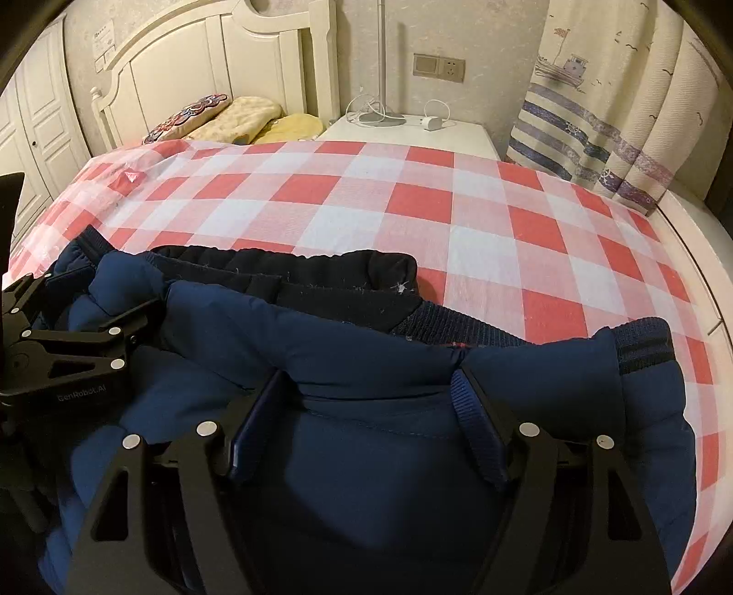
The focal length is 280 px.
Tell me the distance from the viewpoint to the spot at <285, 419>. 10.7 centimetres.
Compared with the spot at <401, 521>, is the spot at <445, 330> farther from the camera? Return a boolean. True
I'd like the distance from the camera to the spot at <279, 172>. 28.9 centimetres.
